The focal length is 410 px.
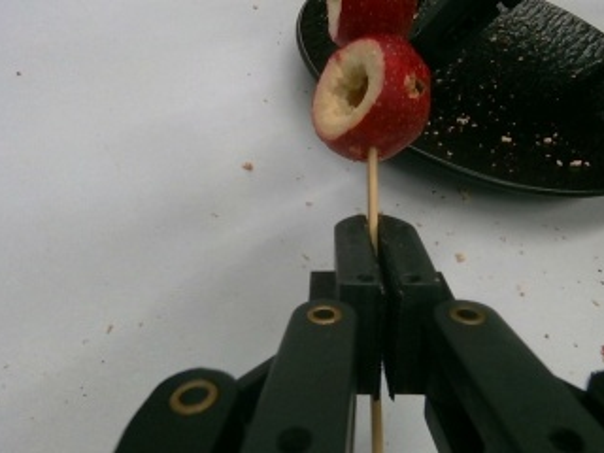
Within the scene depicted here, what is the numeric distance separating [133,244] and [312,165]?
0.265ft

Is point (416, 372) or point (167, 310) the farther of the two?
point (167, 310)

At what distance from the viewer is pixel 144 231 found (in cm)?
15.6

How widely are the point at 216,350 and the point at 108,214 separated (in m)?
0.069

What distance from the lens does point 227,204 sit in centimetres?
16.6

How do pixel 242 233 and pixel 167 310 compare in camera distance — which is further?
pixel 242 233

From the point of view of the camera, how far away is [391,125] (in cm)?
8.2

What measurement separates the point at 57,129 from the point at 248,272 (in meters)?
0.109

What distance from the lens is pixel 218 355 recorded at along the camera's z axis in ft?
0.426

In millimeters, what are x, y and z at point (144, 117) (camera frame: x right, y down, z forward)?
(-72, -50, 193)

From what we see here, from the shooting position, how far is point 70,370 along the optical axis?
0.124 metres

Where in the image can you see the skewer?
[372, 193]

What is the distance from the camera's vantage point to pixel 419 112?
83mm

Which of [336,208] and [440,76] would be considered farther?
[440,76]

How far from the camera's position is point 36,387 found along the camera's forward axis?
12.0 centimetres

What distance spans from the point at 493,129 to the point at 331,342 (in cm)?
17.8

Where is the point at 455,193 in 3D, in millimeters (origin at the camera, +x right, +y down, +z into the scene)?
(70, -15, 183)

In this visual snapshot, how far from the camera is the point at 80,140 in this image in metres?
0.180
